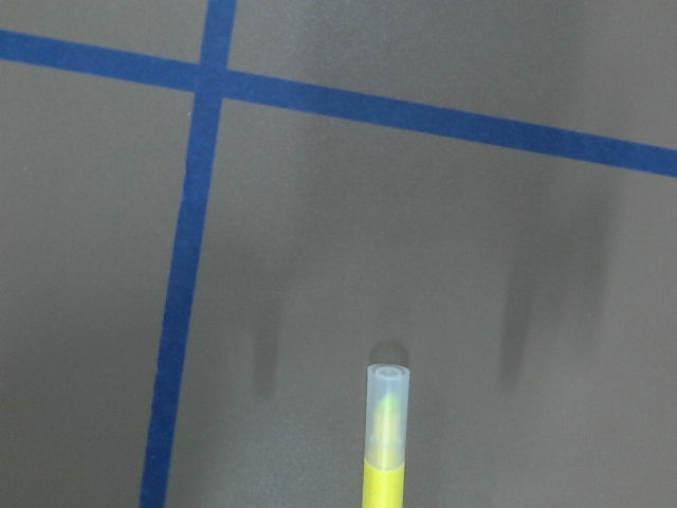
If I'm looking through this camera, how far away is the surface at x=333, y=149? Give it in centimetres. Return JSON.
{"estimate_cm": 18.1}

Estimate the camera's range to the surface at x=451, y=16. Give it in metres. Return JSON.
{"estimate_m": 0.178}

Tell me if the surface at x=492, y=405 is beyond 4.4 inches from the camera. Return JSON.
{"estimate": true}

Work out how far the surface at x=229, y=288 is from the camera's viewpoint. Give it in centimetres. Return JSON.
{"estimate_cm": 18.5}

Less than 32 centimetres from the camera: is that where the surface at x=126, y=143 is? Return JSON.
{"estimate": true}

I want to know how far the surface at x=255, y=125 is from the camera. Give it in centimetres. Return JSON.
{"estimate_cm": 17.9}

